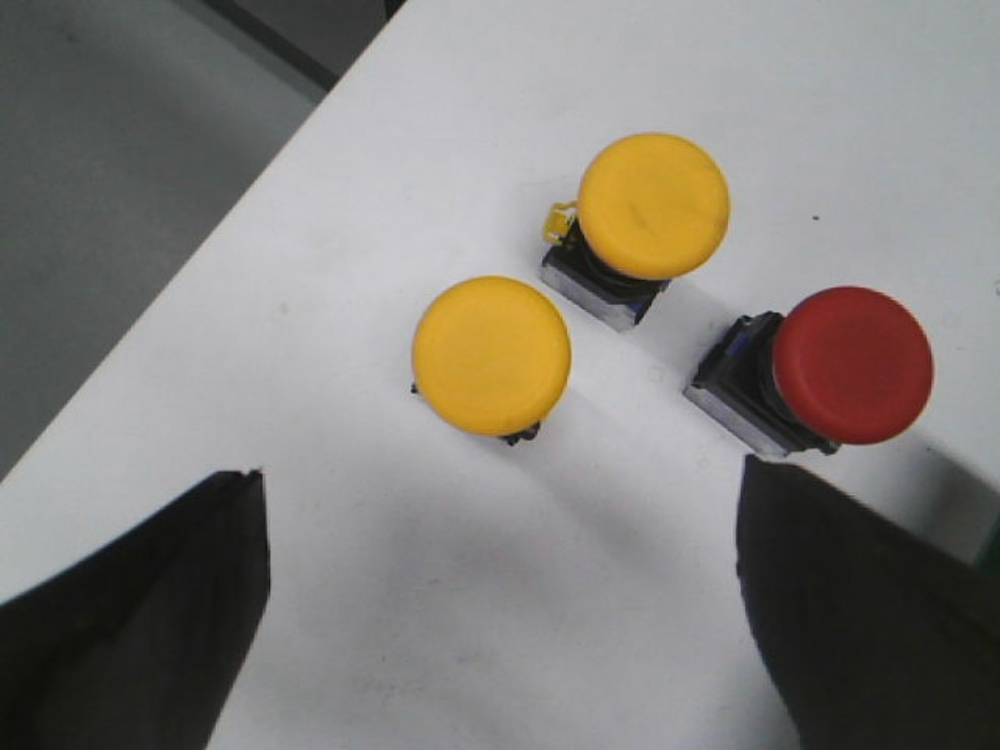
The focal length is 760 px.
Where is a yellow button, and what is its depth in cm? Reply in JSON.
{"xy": [491, 342], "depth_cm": 18.1}
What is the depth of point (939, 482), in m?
0.258
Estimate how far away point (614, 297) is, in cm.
23.2
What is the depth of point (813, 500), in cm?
9.5
